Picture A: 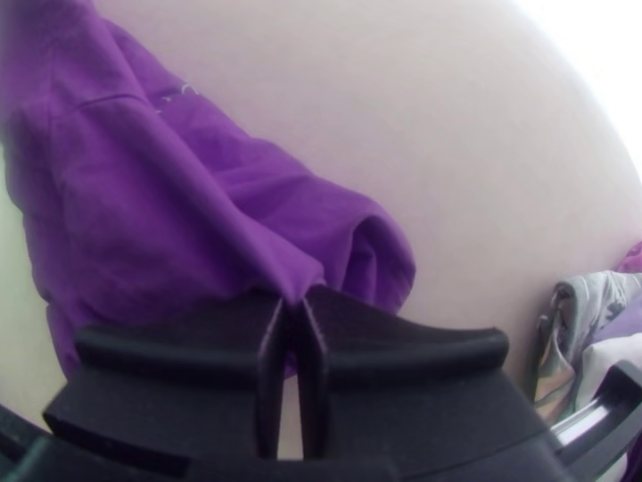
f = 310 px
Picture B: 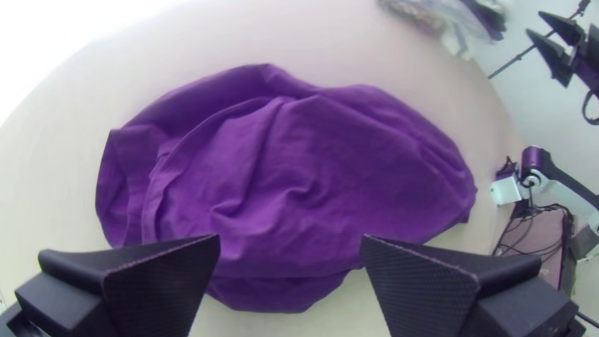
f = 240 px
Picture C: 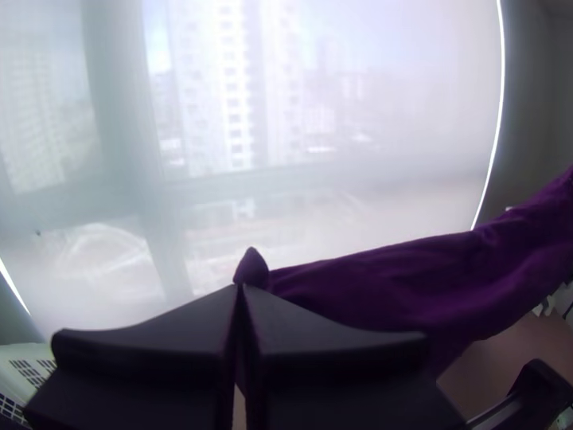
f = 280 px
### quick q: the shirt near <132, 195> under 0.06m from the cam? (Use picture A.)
no

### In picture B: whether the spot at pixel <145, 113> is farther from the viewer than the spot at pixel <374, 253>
yes

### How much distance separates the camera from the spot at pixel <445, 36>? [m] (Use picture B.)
0.444m

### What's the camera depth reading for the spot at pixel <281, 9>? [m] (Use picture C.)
0.488m

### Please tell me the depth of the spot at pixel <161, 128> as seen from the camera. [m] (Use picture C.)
0.527m

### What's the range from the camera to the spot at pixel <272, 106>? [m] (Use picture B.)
0.234m

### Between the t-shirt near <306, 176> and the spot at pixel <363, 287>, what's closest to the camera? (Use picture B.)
the t-shirt near <306, 176>

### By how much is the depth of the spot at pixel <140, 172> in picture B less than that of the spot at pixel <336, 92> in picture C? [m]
0.399m

